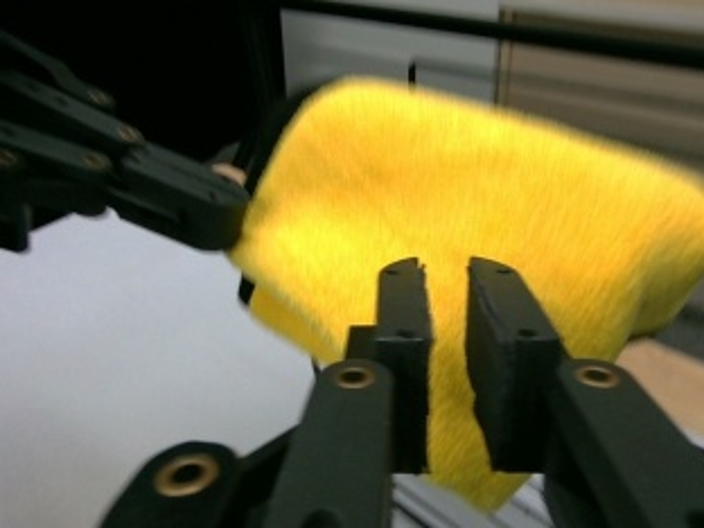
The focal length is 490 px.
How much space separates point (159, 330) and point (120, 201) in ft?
1.226

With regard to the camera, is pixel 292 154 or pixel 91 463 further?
pixel 91 463

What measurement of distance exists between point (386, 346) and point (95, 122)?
143mm

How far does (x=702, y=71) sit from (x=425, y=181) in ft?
2.977

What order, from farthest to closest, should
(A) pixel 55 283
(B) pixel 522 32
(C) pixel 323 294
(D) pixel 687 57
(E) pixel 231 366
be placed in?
(B) pixel 522 32 > (D) pixel 687 57 > (A) pixel 55 283 > (E) pixel 231 366 > (C) pixel 323 294

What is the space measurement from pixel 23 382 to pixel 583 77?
4.416 ft

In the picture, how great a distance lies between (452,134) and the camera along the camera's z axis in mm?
158

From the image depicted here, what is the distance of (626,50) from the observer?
858mm

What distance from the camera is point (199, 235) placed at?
16.7 cm

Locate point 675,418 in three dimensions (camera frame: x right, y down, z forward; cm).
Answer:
(26.7, 12.8, 37.7)

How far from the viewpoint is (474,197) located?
0.154 meters

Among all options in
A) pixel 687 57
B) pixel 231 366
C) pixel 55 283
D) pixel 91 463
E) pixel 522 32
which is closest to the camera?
pixel 91 463

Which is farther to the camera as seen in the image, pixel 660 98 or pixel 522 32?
pixel 660 98

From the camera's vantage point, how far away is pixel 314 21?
175.6 cm

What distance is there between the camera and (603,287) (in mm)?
135

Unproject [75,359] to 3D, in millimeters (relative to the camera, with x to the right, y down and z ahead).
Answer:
(-257, 90, 485)

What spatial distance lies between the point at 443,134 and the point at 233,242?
0.081 m

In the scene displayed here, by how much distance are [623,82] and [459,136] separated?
1295 millimetres

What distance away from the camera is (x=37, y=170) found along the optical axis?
0.510ft

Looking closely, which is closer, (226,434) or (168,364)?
(226,434)

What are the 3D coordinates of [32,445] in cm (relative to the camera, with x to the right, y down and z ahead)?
(-25.2, 14.5, 41.5)

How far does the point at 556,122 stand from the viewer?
136.8cm

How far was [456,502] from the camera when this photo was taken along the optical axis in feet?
1.108
